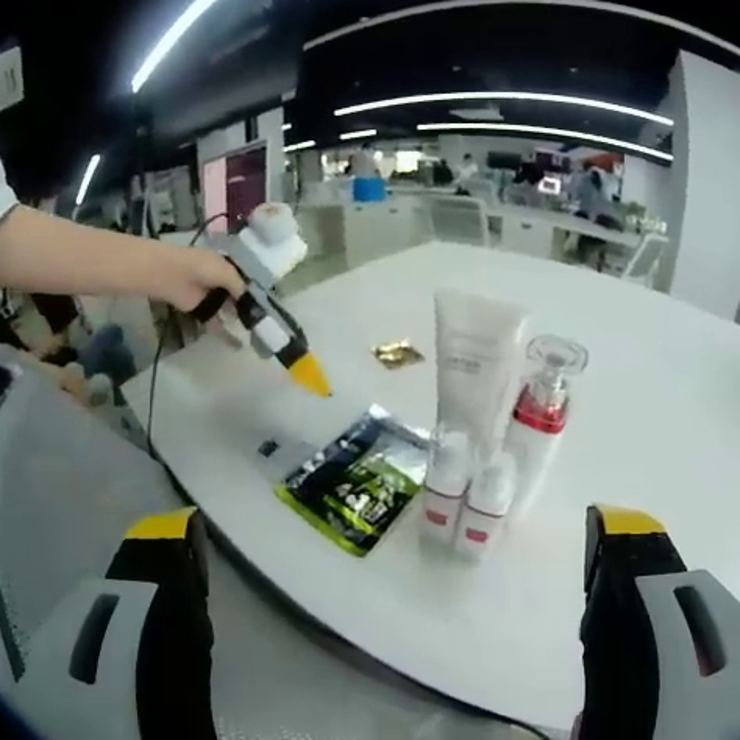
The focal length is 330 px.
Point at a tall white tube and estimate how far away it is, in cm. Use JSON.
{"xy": [475, 366], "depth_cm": 21.3}
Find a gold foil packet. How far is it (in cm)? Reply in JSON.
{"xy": [398, 355], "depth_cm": 50.6}
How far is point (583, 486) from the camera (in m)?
0.279
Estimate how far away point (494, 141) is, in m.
3.789
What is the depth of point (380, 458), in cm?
32.7
